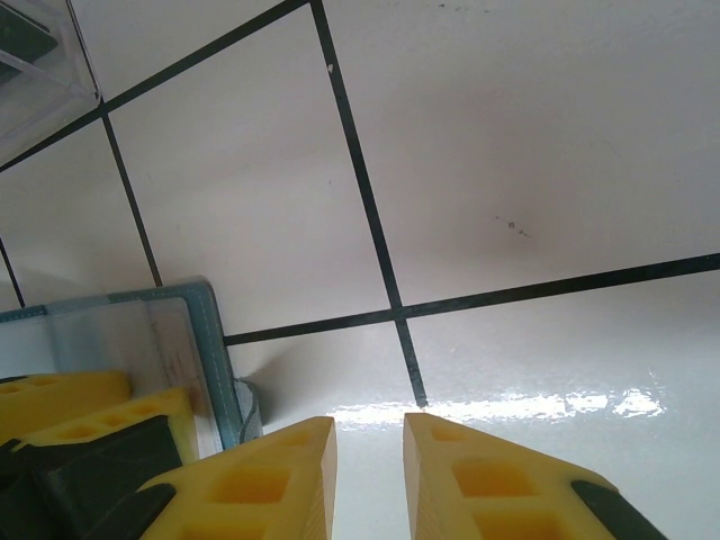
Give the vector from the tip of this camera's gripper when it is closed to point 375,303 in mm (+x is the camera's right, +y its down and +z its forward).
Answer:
(3, -25, 51)

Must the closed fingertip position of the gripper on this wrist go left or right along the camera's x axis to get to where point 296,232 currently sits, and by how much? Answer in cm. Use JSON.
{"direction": "left", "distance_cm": 2.3}

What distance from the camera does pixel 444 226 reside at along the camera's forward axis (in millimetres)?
129

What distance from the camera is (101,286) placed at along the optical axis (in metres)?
0.196

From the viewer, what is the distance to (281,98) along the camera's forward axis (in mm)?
141

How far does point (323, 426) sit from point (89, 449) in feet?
0.269

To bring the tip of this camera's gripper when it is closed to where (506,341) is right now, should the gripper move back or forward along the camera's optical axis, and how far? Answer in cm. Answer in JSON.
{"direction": "forward", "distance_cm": 3.6}

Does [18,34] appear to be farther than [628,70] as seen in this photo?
Yes

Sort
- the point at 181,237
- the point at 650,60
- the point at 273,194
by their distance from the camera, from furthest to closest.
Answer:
1. the point at 181,237
2. the point at 273,194
3. the point at 650,60

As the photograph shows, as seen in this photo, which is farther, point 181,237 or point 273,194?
point 181,237

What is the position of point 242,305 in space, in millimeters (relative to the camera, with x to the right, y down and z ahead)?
(-44, 11, 166)

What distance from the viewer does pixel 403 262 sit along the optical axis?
13.7cm

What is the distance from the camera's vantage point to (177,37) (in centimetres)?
15.2

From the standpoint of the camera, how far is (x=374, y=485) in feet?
0.524

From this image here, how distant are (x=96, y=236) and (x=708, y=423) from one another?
22.5cm

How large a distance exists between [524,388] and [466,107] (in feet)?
0.269

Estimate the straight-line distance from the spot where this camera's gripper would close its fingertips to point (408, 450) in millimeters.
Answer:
16

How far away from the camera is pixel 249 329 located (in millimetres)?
167

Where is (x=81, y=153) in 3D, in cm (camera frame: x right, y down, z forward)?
(-11.6, -5.1, 18.4)

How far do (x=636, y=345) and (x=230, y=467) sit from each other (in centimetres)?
10.5

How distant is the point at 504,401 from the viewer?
0.133m

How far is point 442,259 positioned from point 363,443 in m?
0.073

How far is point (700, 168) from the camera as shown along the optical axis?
0.336ft

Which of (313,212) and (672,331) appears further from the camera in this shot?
(313,212)

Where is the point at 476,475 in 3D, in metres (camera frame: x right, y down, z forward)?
(0.018, 0.032, 0.070)

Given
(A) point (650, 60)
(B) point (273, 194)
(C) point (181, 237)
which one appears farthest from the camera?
(C) point (181, 237)
